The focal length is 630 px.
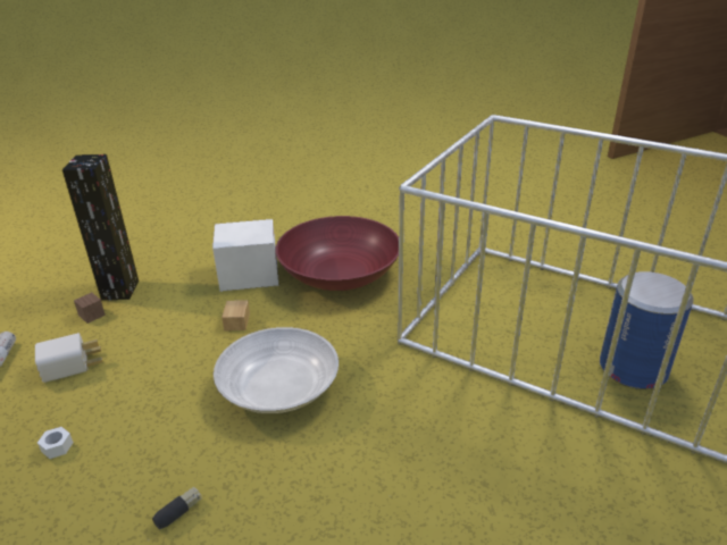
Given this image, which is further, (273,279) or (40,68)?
(40,68)

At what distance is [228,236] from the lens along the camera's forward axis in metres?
0.848

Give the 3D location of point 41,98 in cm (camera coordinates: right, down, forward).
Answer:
(-82.4, -44.6, 161.3)

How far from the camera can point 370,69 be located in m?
1.778

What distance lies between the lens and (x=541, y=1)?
2.589 metres

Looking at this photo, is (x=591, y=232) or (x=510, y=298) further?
(x=510, y=298)

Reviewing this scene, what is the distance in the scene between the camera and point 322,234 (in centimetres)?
93.7

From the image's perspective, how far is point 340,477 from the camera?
596mm

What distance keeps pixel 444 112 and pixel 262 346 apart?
2.979 ft

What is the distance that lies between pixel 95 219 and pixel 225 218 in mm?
280

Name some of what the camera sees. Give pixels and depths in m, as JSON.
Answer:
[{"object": "plug", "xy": [176, 508], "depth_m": 0.556}, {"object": "charger", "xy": [65, 357], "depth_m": 0.706}, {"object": "block", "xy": [235, 316], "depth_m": 0.778}]

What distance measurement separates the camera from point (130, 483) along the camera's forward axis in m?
0.595

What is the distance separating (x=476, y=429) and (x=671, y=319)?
225mm

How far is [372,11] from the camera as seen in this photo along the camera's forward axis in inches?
97.51

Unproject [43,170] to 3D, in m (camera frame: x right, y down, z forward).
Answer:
(-0.619, -0.197, 1.221)

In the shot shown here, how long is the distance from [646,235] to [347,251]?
1.514ft

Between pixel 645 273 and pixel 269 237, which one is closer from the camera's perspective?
pixel 645 273

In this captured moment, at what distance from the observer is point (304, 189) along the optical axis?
1.130 m
